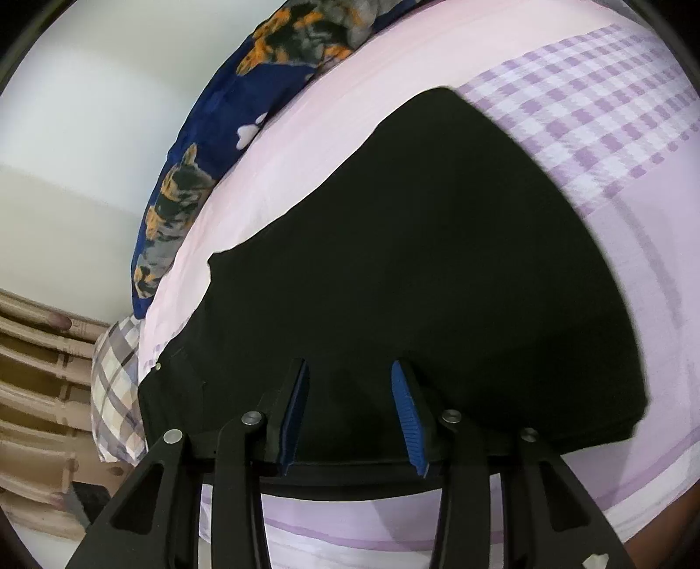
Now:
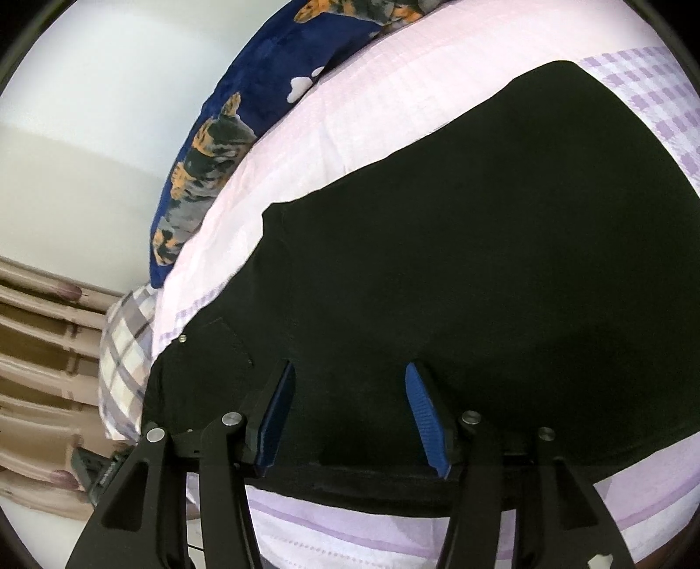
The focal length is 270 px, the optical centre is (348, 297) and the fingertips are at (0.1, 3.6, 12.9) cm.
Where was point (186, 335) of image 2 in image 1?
[160, 363]
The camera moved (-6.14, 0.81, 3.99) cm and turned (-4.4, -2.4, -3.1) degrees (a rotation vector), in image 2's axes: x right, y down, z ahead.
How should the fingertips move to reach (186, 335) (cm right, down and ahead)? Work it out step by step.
Same point in image 1: (160, 363)
Lens distortion: too large to triangulate
Depth by eye ~ 29.0 cm
Right of the camera ~ -20.1 cm
Down from the camera ~ 4.6 cm
Offset = (right, down, depth) - fingertips = (-20.1, 4.6, 29.0) - (0.1, 3.6, 12.9) = (-20.2, 1.0, 16.1) cm
Between the fingers? no
